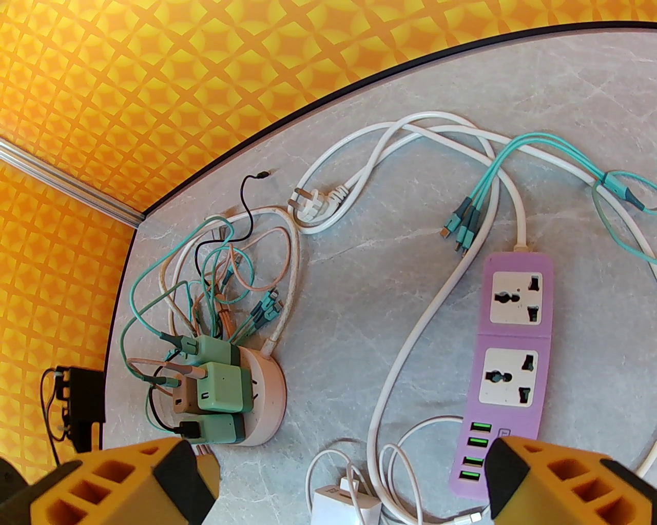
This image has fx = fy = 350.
Q: what is distance of the round socket near [266, 405] to the camera
(A) 28.6 centimetres
(B) 190.1 centimetres
(C) 101.1 centimetres
(D) 53.8 centimetres
A: A
Q: What's the distance to the power strip near [513, 329] from the camera position?
(A) 11.8 centimetres
(B) 18.3 centimetres
A: B
Q: Guess how far the charger near [347, 508] is from the lens.
(A) 20.4 centimetres
(B) 12.5 centimetres
A: A
Q: Pixel [220, 211] and pixel [410, 267]: which one is nearer to the camera?
(A) pixel [410, 267]
(B) pixel [220, 211]
A: A
Q: Estimate the camera's range to pixel [421, 165].
(A) 30.4 centimetres
(B) 50.6 centimetres
A: A
Q: Which is the closer of the two, pixel [134, 152] or pixel [243, 57]?
(A) pixel [243, 57]
(B) pixel [134, 152]
A: A
